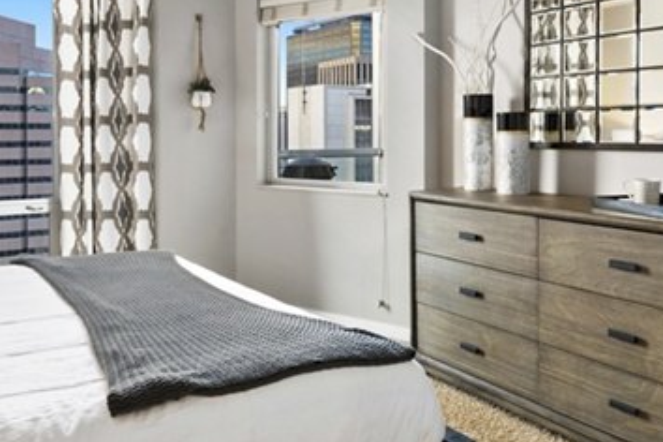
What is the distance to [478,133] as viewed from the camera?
341cm

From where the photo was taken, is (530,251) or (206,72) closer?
(530,251)

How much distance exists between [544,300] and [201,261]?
7.91ft

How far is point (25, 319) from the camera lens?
2107mm

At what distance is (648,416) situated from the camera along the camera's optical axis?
2.48 m

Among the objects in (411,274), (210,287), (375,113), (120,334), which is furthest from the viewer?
(375,113)

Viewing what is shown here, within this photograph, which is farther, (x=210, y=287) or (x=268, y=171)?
(x=268, y=171)

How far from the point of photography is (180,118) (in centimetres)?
442

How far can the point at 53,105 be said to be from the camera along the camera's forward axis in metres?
4.31

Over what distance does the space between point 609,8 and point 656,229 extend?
1.10m

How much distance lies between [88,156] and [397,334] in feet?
6.93

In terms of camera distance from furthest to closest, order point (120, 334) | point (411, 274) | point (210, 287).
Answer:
point (411, 274) → point (210, 287) → point (120, 334)

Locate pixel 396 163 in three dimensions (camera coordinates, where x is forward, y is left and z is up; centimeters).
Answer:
(400, -36, 32)

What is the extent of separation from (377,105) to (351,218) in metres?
0.67

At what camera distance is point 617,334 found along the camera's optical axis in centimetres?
255

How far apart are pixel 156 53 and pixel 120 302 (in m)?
2.45

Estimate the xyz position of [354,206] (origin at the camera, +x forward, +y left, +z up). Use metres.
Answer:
(4.19, -0.13, 0.09)

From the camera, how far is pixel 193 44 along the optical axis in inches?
174

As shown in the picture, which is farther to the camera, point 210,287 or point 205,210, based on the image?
point 205,210

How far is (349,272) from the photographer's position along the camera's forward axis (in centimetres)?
425

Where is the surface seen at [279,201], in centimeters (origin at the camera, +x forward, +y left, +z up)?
(450, 33, 13)

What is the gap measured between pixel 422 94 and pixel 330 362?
240cm

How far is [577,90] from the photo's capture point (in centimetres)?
317
